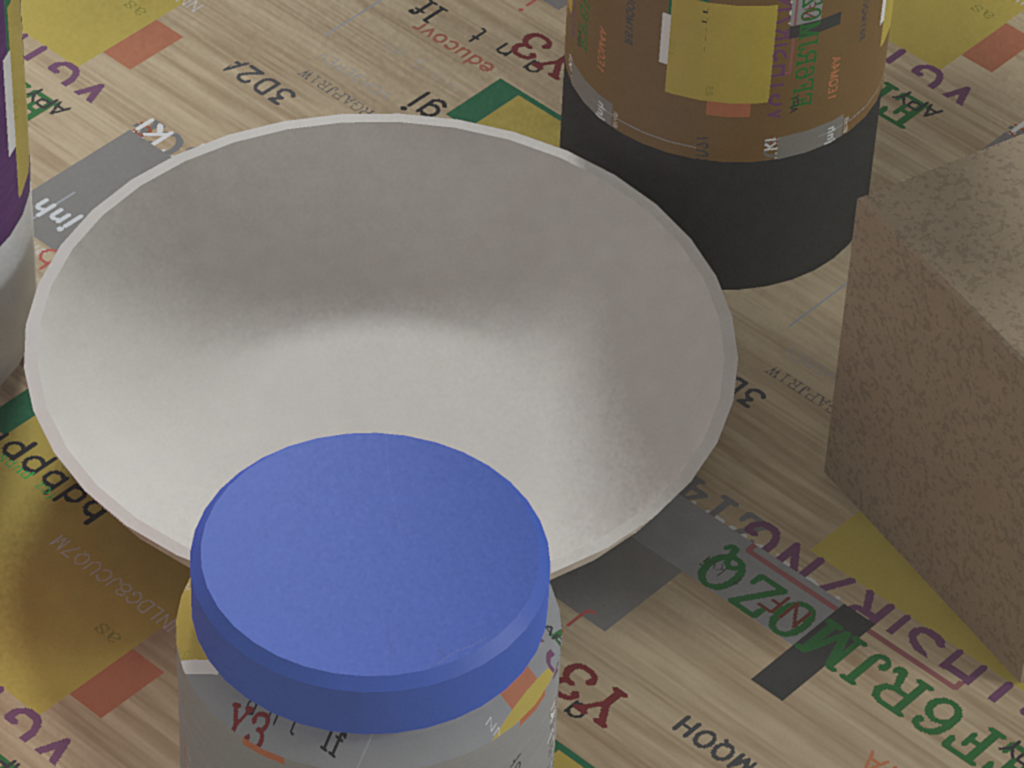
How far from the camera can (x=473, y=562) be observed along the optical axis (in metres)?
0.747

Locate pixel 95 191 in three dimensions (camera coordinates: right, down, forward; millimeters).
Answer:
(-101, -47, 1006)

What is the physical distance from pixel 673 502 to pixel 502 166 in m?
0.096

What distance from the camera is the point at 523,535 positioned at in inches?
29.61

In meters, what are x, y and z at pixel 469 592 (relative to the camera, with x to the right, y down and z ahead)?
(-0.008, 0.037, 0.741)

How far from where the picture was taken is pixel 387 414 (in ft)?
3.107

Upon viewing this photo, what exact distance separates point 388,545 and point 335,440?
0.094 feet

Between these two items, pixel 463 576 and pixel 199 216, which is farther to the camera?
pixel 199 216

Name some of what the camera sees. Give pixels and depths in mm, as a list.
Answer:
- jar (368, 614): 736 mm

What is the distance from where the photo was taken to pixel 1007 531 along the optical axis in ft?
2.887

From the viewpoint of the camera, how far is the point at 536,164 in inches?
38.30

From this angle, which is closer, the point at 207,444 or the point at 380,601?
the point at 380,601

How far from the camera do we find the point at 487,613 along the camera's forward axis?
73.8cm

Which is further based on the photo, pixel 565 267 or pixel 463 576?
pixel 565 267

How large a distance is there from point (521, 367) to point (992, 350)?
0.140 metres

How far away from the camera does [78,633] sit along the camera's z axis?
900mm

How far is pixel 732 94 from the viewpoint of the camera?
0.946 m

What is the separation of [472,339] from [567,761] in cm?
12.8
